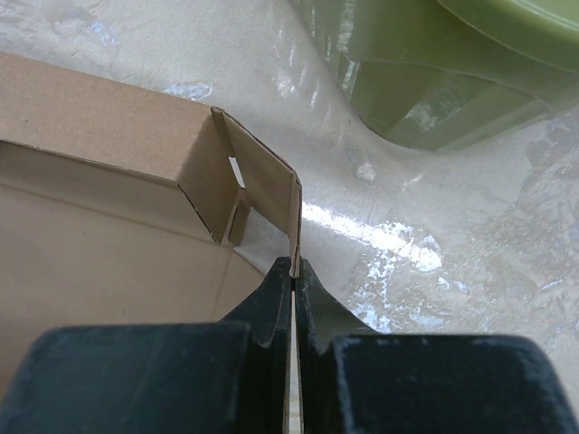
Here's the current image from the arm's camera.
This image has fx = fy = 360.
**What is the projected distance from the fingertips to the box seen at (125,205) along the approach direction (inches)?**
3.0

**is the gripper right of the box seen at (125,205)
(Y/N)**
Y

